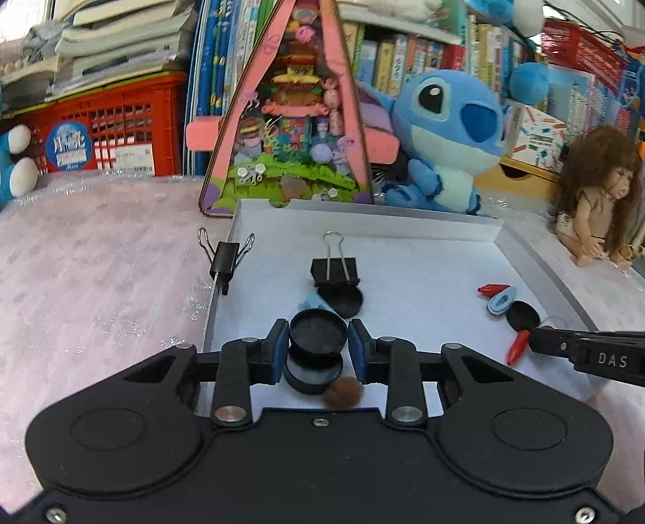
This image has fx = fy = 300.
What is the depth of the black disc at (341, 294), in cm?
22.1
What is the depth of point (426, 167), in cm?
30.3
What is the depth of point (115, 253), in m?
0.222
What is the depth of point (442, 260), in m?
0.279
